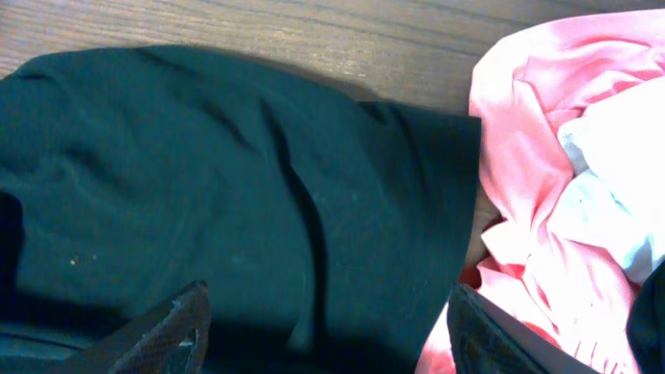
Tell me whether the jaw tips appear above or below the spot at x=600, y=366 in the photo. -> above
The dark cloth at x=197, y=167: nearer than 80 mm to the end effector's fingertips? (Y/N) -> N
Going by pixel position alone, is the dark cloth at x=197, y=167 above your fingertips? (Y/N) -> Y
